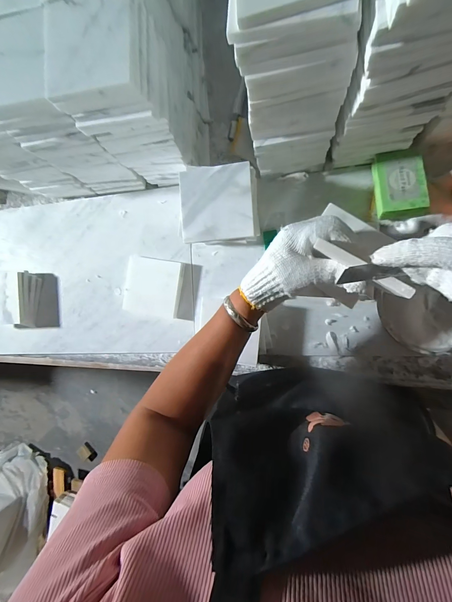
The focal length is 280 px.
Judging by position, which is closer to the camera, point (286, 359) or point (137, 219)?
point (286, 359)

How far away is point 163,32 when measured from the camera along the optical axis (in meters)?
0.36

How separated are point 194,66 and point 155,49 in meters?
0.17

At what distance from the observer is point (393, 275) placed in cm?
25.8

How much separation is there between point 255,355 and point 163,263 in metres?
0.23

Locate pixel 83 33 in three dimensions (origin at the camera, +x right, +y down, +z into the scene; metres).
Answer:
(-0.146, -0.274, 0.288)

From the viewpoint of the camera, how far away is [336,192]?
457 mm

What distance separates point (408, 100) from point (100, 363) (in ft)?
2.05

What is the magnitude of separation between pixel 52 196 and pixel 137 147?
0.895 feet

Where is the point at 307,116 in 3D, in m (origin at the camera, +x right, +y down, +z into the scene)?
(0.092, -0.210, 0.320)

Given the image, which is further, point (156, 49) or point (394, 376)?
point (394, 376)

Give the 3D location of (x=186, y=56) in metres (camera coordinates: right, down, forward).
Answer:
(-0.062, -0.386, 0.444)

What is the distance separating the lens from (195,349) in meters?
0.35

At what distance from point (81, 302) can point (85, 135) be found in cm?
31.5

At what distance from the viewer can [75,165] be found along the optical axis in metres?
0.44

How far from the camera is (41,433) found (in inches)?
58.90

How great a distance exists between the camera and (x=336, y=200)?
0.46 m

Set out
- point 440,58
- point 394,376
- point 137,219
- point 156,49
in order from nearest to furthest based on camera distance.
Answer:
point 440,58 < point 156,49 < point 394,376 < point 137,219

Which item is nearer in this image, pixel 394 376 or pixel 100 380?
pixel 394 376

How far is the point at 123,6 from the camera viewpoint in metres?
0.28

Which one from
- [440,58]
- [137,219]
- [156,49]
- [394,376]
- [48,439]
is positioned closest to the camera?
[440,58]

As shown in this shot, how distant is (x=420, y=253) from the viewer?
22.2 cm

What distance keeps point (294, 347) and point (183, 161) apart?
1.130 feet
